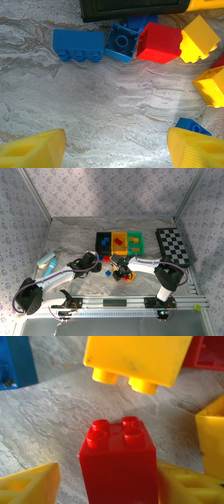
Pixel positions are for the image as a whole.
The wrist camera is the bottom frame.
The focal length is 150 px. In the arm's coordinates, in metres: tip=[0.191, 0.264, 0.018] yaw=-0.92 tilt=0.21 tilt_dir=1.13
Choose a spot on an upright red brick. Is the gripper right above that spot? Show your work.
Upright red brick: pixel (119, 458)
Going straight down, the gripper lands at: (104, 469)
Error right in the image: about 0.009 m
Error up in the image: about 0.025 m
Image right, in the arm's axes = (cos(yaw), sin(yaw)) = (cos(-0.92), sin(-0.92)) = (0.606, -0.796)
Image up, in the arm's axes = (-sin(yaw), cos(yaw)) = (0.796, 0.606)
Move = error right * image right + error up * image up = 0.009 * (0.606, -0.796) + 0.025 * (0.796, 0.606) = (0.025, 0.008) m
Target = tip + move = (0.191, 0.264) + (0.025, 0.008) = (0.216, 0.272) m
Distance to move = sqrt(0.025^2 + 0.008^2) = 0.026 m
Lined up (within 0.02 m)? 0.026 >= 0.02, so no
